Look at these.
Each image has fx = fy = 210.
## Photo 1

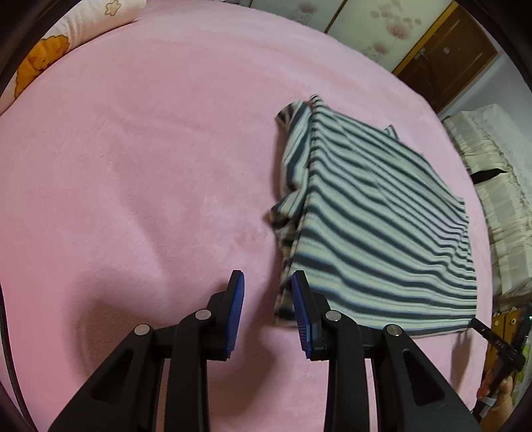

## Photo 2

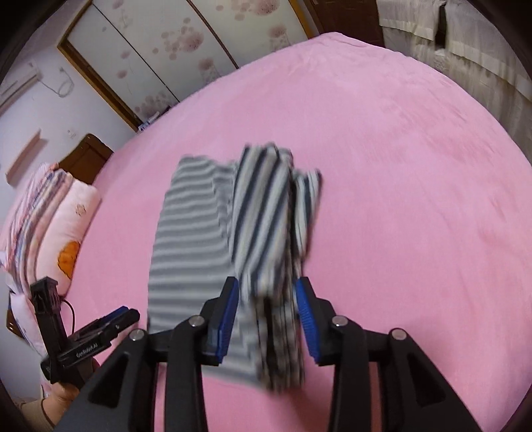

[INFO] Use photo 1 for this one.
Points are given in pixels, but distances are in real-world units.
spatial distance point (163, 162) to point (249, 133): 3 inches.
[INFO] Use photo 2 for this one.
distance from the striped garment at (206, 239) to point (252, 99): 18 inches.
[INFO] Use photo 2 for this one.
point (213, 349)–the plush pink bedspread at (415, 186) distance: 9 inches.
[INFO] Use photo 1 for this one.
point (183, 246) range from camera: 5 inches.
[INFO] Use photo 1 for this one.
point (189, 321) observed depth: 3 inches.
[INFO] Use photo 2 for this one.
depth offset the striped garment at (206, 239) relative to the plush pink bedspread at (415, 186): 4 inches.
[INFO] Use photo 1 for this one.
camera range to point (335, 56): 18 inches.
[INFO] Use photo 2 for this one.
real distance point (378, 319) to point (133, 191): 31 inches.
